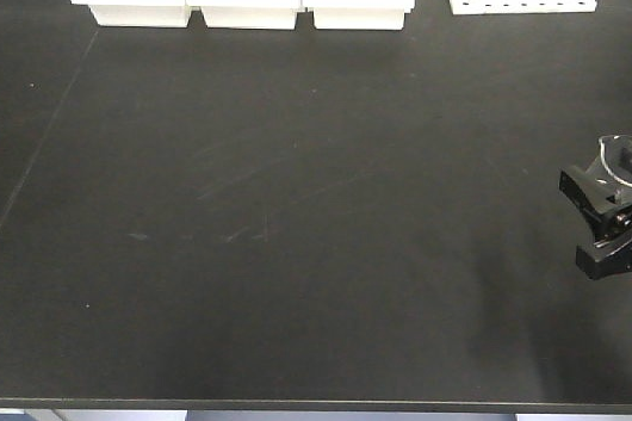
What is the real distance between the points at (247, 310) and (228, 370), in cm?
6.1
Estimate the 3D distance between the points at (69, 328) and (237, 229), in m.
0.185
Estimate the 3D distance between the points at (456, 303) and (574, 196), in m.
0.174
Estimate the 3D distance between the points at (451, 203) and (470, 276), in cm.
9.3
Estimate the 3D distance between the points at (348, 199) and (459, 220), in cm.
12.5
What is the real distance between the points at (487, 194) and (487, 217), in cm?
3.3
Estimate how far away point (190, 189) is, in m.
0.666
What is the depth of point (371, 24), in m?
0.856
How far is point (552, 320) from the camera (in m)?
0.571
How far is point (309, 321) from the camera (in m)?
0.566
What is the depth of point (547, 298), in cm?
58.5
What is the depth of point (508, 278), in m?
0.592
